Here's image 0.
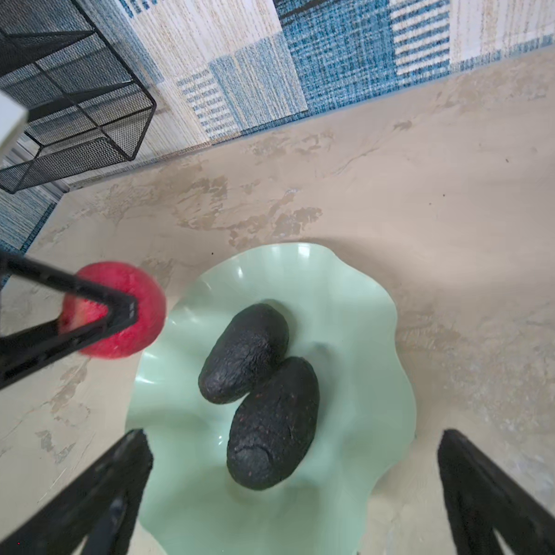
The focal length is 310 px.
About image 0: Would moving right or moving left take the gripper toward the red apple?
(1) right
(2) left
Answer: (2) left
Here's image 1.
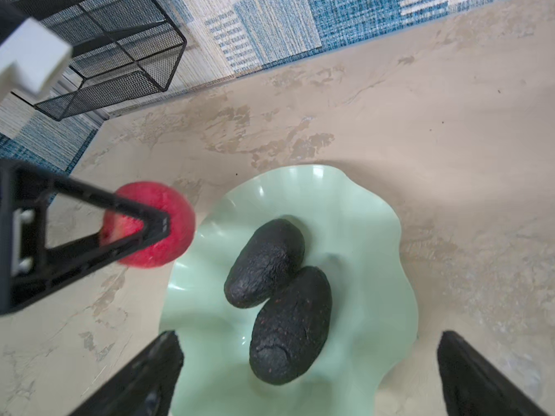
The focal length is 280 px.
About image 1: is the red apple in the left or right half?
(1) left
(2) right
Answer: (1) left
